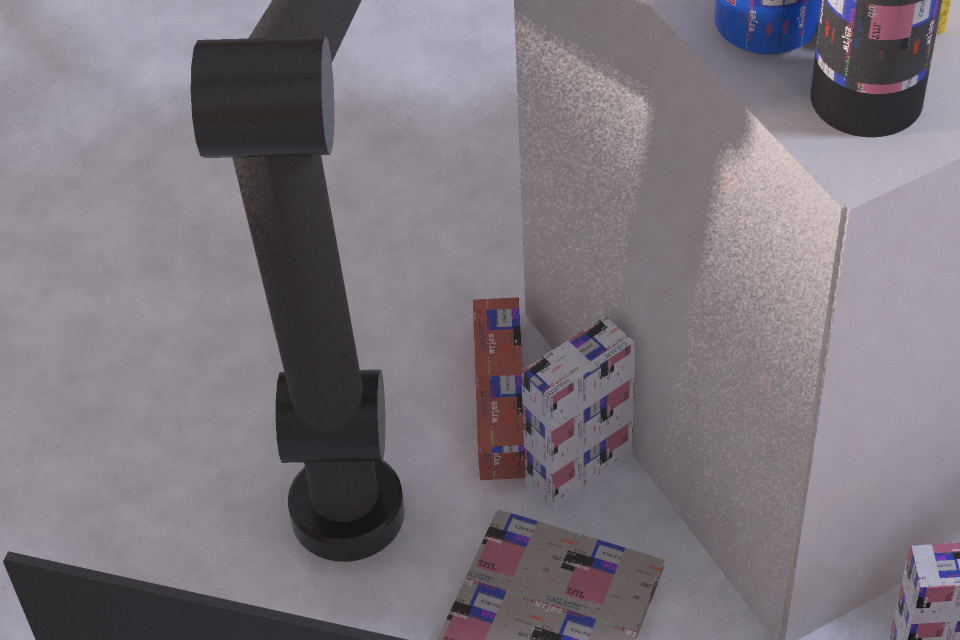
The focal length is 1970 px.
distance between the spot at [903, 227] and the box @ [578, 412]	46 centimeters
how much farther the spot at [125, 252] is than the spot at [713, 451]	37 centimeters
the box @ [578, 412] observed depth	172 centimeters
the spot at [376, 493] depth (from camera)	177 centimeters
the spot at [903, 227] depth estimate	133 centimeters
distance the spot at [125, 252] to the spot at [713, 451]	70 centimeters
the spot at [675, 589] distance from viewpoint	174 centimeters
the spot at [257, 193] distance from lens	137 centimeters
